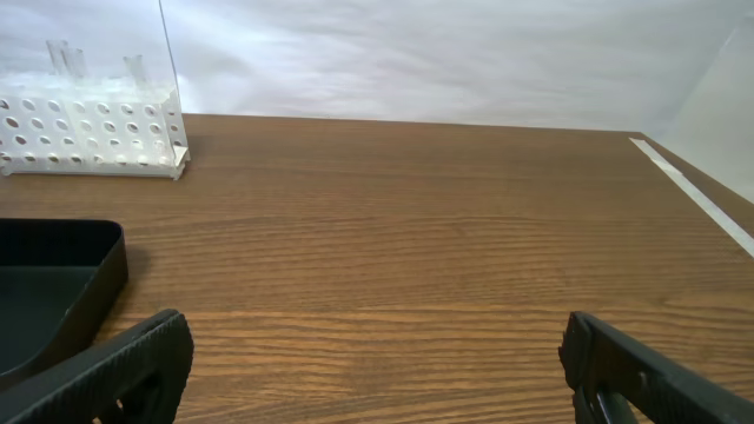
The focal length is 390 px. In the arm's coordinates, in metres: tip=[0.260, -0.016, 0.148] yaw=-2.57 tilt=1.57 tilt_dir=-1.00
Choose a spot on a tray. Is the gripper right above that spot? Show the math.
Tray: pixel (47, 283)
Where the gripper would land: below the image
Offset right in the image ≈ -0.250 m
Offset up in the image ≈ 0.130 m
Image right, in the arm's axes = (cos(yaw), sin(yaw)) = (cos(-2.57), sin(-2.57)) = (-0.841, -0.541)
Image up, in the arm's axes = (-sin(yaw), cos(yaw)) = (0.541, -0.841)
Move = offset right * image right + offset up * image up = -0.250 * (-0.841, -0.541) + 0.130 * (0.541, -0.841) = (0.281, 0.026) m
New position = tip + move = (0.260, -0.016) + (0.281, 0.026) = (0.541, 0.010) m
Distance to move = sqrt(0.281^2 + 0.026^2) = 0.282 m
Lined up (within 0.02 m)? 0.282 >= 0.02, so no
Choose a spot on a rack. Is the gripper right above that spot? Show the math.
Rack: pixel (92, 133)
Where the gripper would land: below the image
Offset right in the image ≈ -0.308 m
Offset up in the image ≈ 0.290 m
Image right, in the arm's axes = (cos(yaw), sin(yaw)) = (cos(-2.57), sin(-2.57)) = (-0.841, -0.541)
Image up, in the arm's axes = (-sin(yaw), cos(yaw)) = (0.541, -0.841)
Move = offset right * image right + offset up * image up = -0.308 * (-0.841, -0.541) + 0.290 * (0.541, -0.841) = (0.416, -0.077) m
New position = tip + move = (0.260, -0.016) + (0.416, -0.077) = (0.676, -0.093) m
Distance to move = sqrt(0.416^2 + (-0.077)^2) = 0.423 m
Lined up (within 0.02 m)? 0.423 >= 0.02, so no
